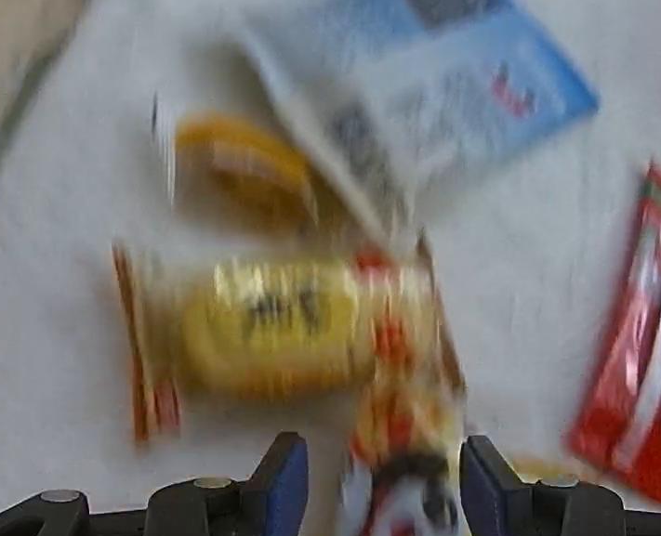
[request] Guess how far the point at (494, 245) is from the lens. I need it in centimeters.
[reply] 26.9 cm
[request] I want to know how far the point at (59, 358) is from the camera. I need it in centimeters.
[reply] 19.9 cm
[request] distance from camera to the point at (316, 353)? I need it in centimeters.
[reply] 19.5 cm
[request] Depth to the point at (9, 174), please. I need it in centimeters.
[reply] 20.6 cm
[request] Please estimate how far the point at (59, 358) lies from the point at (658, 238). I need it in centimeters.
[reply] 25.7 cm
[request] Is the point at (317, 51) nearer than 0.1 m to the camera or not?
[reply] no
